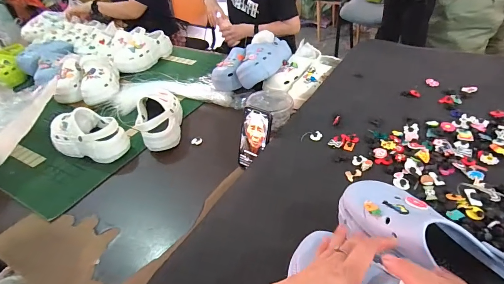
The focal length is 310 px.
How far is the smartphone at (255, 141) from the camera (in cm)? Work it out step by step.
Edges: (254, 107), (247, 168)
Actual size parallel to the image plane ≈ 14.6 cm
Size in pixels = √((254 − 247)² + (168 − 107)²) = 61 px
Distance = focal length × actual size / size in pixels = 310 × 14.6 / 61 = 74.2 cm
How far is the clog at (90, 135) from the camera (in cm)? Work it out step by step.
Edges: (50, 126), (130, 143)
Actual size parallel to the image plane ≈ 22.6 cm
Size in pixels = √((130 − 50)² + (143 − 126)²) = 82 px
Distance = focal length × actual size / size in pixels = 310 × 22.6 / 82 = 85.4 cm
